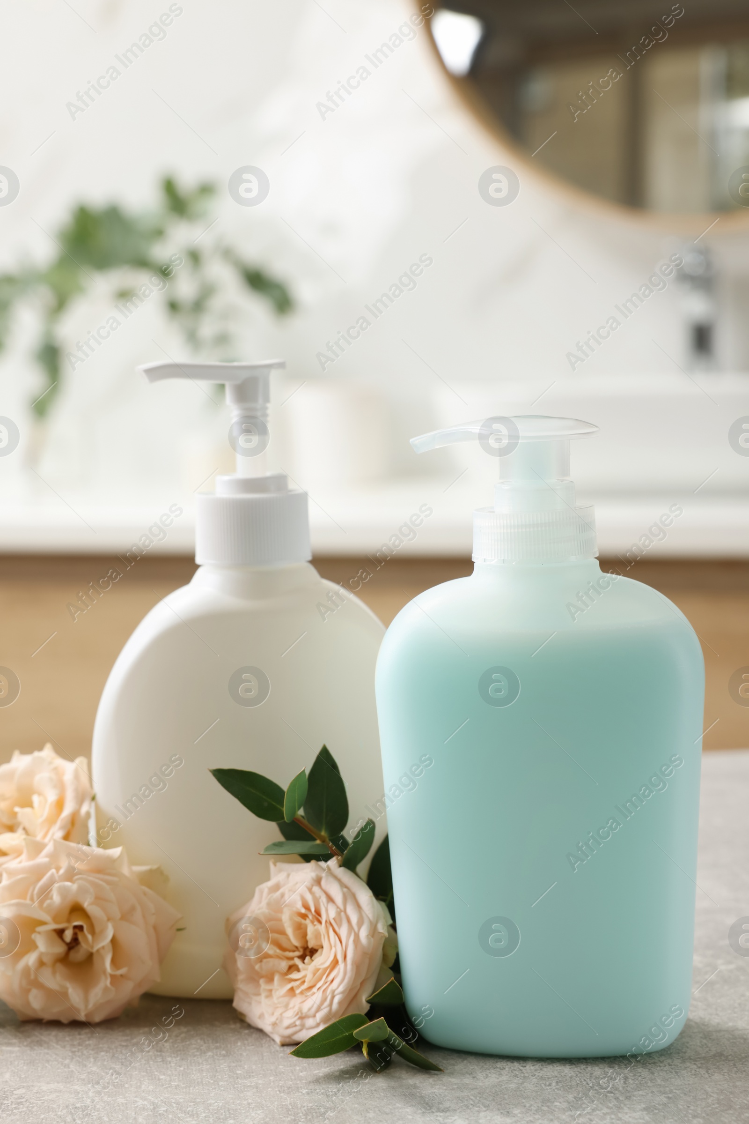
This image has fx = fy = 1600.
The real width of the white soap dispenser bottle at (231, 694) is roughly 3 in.
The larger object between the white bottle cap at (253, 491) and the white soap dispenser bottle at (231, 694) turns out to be the white soap dispenser bottle.
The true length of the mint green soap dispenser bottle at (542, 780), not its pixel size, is 7 in.
